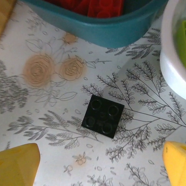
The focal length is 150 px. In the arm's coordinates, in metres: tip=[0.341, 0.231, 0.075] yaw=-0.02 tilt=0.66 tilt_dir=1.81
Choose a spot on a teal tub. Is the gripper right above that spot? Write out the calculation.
Teal tub: pixel (102, 29)
Where the gripper would land: (112, 139)
Error right in the image ≈ 0.002 m
Error up in the image ≈ 0.082 m
Image right, in the arm's axes = (cos(yaw), sin(yaw)) = (cos(-0.02), sin(-0.02)) = (1.000, -0.020)
Image up, in the arm's axes = (-sin(yaw), cos(yaw)) = (0.020, 1.000)
Move = error right * image right + error up * image up = 0.002 * (1.000, -0.020) + 0.082 * (0.020, 1.000) = (0.004, 0.082) m
New position = tip + move = (0.341, 0.231) + (0.004, 0.082) = (0.345, 0.313) m
Distance to move = sqrt(0.004^2 + 0.082^2) = 0.082 m
Lined up (within 0.02 m)? 0.082 >= 0.02, so no
